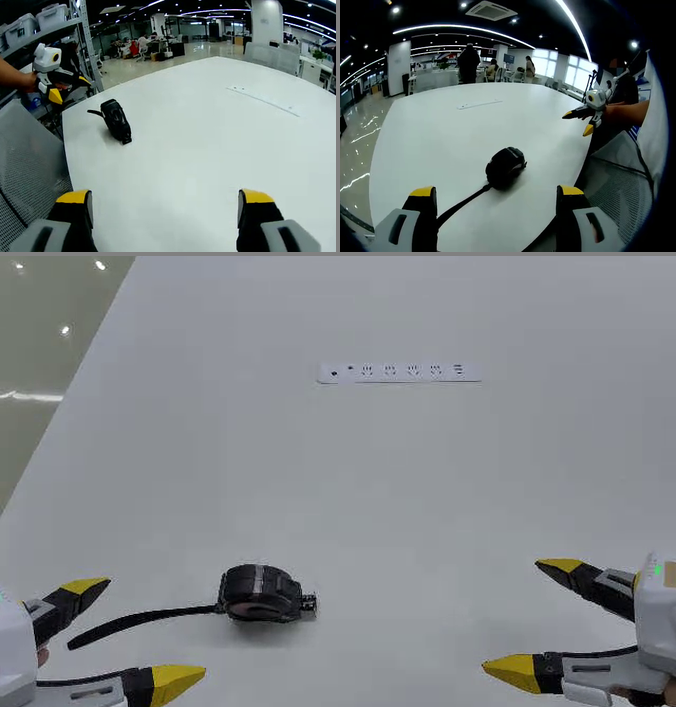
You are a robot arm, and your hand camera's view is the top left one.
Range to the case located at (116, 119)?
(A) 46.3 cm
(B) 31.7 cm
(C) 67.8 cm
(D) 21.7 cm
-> B
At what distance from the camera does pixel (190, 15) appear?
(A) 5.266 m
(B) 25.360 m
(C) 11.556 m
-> A
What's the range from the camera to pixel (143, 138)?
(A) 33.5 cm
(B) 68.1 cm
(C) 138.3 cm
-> A
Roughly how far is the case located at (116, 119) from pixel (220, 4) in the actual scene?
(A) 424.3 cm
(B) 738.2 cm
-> B
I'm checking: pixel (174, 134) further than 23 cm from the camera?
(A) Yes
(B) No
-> A
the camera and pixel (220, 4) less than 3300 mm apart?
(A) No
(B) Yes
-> A
